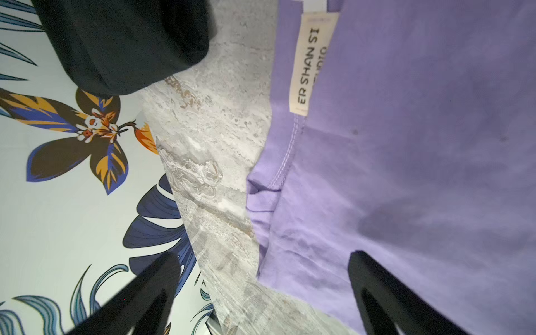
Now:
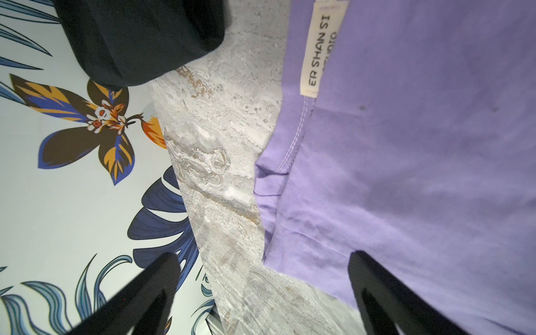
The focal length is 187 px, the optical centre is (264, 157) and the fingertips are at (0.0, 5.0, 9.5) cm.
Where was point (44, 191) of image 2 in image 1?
[35, 204]
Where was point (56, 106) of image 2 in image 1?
[43, 117]
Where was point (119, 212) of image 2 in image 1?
[113, 221]
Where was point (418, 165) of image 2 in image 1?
[417, 193]
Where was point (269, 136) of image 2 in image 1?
[260, 152]
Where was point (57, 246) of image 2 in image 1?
[50, 259]
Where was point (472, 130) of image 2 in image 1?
[477, 160]
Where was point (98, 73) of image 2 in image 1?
[85, 82]
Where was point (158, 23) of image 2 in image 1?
[136, 37]
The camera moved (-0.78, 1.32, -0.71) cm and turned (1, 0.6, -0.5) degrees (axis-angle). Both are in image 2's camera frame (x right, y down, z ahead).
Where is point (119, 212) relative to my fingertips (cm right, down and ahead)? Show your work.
In image 1: (113, 221)
Lens distortion: small
Corrected for the turn = (113, 221) rotated by (-1, -0.6, 0.5) degrees = (108, 224)
Shift in y = 224 - 212 = 12 px
Pixels from centre = 224 - 157 = 67 px
Depth = (focal length · move down - pixels from centre · move ahead) / shift = (187 · 1.32 - 67 · (-0.71)) / 12 = (246.84 - (-47.57)) / 12 = 294.41 / 12 = 24.5 cm
Right of the camera ≈ -18.8 cm
Down from the camera ≈ 6.8 cm
From the fingertips = (right, down, depth) - fingertips = (-18.8, 6.8, 24.5) - (0.0, 5.0, 9.5) = (-18.8, 1.8, 15.0) cm
Between the fingers? no
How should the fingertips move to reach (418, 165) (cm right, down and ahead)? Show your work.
In image 1: (417, 193)
Lens distortion: small
Corrected for the turn = (417, 193) rotated by (-1, -0.6, 0.5) degrees = (414, 197)
Shift in y = 197 - 165 = 32 px
Pixels from centre = 197 - 157 = 40 px
Depth = (focal length · move down - pixels from centre · move ahead) / shift = (187 · 1.32 - 40 · (-0.71)) / 32 = (246.84 - (-28.4)) / 32 = 275.24 / 32 = 8.6 cm
Right of the camera = (x - centre x) · depth / focal length = (418 - 264) · 8.6 / 187 = 7.1 cm
Down from the camera = (y - centre y) · depth / focal length = (165 - 157) · 8.6 / 187 = 0.4 cm
From the fingertips = (right, down, depth) - fingertips = (7.1, 0.4, 8.6) - (0.0, 5.0, 9.5) = (7.1, -4.6, -0.9) cm
Between the fingers? no
